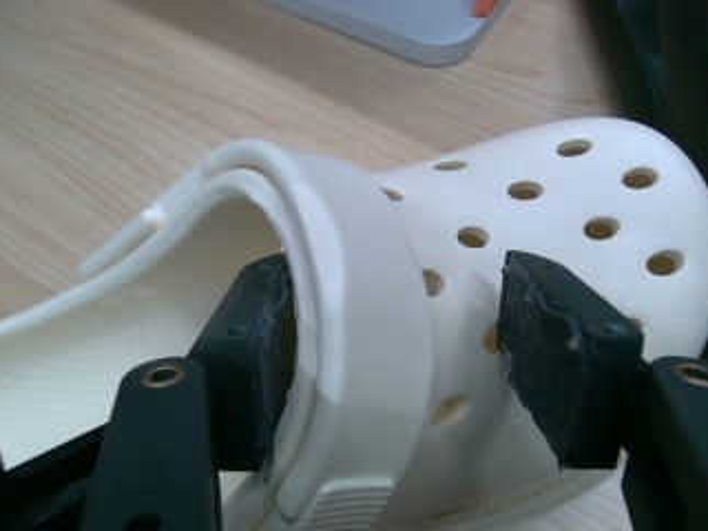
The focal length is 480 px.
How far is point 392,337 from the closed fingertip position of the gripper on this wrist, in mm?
27

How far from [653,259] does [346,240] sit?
0.080 metres

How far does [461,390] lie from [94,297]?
0.112 meters

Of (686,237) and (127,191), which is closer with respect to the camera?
(686,237)

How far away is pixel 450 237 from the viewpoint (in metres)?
0.103

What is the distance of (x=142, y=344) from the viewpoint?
14.9 cm

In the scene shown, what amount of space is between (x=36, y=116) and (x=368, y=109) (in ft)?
0.534

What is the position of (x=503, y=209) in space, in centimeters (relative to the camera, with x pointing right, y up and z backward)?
(3.8, 1.4, -12.2)

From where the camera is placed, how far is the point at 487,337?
0.313 feet

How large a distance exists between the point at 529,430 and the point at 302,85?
196 mm

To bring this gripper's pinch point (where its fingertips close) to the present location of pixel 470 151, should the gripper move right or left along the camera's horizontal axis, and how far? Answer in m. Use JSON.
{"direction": "right", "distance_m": 0.021}

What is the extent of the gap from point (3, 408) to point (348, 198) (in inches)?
5.39

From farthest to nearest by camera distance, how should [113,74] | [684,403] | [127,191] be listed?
1. [113,74]
2. [127,191]
3. [684,403]

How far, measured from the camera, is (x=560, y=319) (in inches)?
2.84

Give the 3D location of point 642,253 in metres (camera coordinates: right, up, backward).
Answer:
(0.067, 0.003, -0.111)

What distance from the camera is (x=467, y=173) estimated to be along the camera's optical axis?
0.128 metres

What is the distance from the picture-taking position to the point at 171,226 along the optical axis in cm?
12.1

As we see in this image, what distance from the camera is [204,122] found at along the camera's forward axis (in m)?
0.229

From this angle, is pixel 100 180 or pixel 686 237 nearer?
pixel 686 237

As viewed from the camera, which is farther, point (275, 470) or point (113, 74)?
point (113, 74)

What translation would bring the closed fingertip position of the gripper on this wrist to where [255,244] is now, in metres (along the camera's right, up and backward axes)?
(-0.034, 0.012, -0.004)

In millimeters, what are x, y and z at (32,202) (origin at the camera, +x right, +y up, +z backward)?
(-142, 28, -213)

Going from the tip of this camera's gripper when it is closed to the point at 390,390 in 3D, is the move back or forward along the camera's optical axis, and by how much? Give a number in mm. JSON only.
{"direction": "back", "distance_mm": 29}

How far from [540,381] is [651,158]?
0.283ft

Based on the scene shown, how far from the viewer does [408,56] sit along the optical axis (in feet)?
0.789

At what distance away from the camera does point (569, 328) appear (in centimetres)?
7.0

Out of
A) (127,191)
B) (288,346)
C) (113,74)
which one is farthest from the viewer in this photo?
(113,74)
